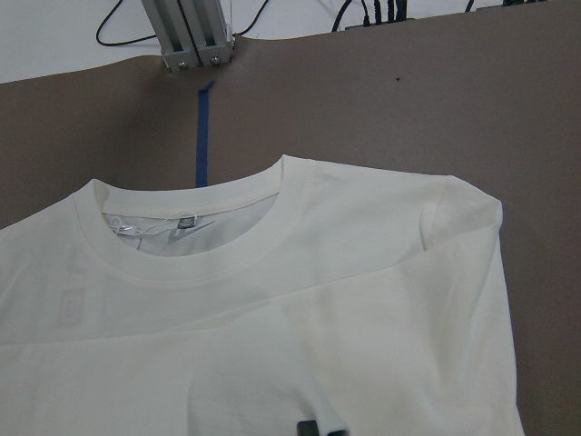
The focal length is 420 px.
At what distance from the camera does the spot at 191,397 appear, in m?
around 0.269m
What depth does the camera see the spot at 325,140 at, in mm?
around 372mm
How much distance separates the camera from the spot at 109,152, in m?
around 0.391m
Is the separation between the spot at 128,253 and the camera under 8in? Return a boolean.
false
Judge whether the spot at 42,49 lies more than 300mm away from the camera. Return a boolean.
true
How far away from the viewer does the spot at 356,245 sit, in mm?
around 322mm
